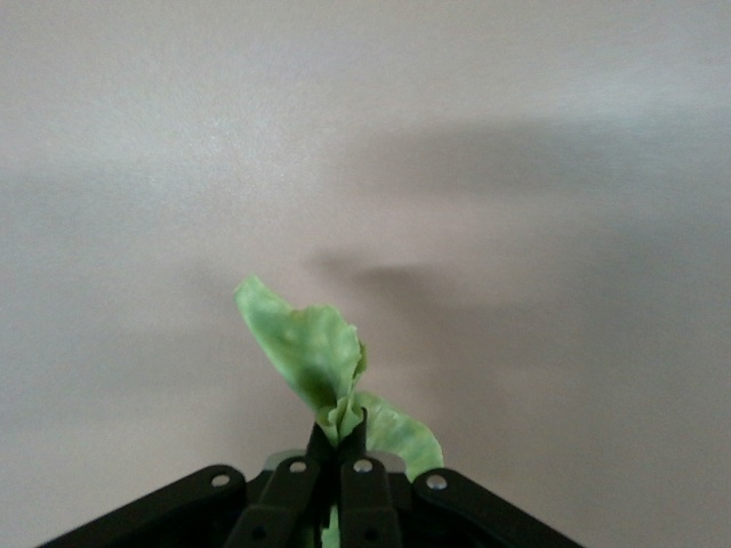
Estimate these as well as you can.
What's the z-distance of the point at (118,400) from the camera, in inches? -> 10.0 inches
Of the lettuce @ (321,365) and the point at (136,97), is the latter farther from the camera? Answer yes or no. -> yes
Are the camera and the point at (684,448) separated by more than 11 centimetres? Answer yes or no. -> yes
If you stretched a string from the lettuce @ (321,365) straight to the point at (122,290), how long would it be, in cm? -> 14.6 centimetres
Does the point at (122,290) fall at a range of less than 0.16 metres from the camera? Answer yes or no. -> no
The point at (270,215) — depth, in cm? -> 22.4 centimetres
